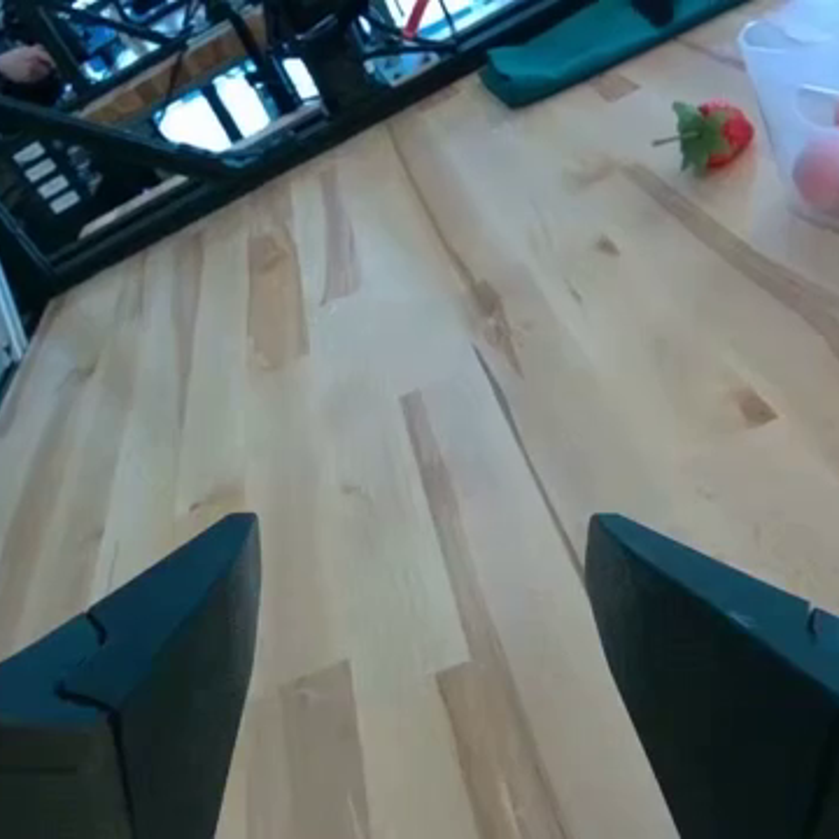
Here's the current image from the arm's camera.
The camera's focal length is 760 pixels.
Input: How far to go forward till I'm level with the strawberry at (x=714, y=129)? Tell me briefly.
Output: Roughly 32.3 cm.
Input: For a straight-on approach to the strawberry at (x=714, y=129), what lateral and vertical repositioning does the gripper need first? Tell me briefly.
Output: Go 16.4 cm right and 5.9 cm up.
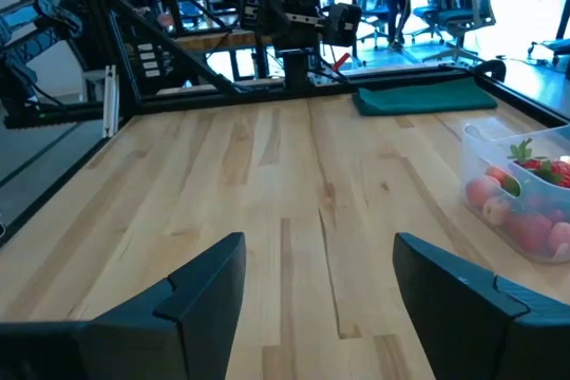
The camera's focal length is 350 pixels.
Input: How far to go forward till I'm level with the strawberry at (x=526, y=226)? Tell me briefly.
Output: Roughly 18.2 cm.
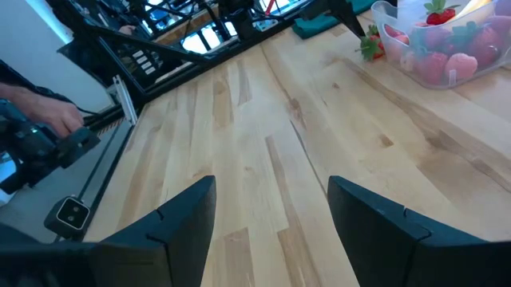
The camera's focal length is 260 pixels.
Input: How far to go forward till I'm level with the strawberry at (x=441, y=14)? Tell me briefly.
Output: Roughly 27.1 cm.
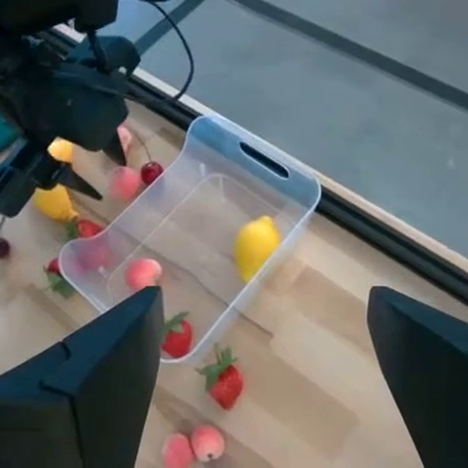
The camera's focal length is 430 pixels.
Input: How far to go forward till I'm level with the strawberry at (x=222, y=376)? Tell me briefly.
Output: Roughly 18.5 cm.
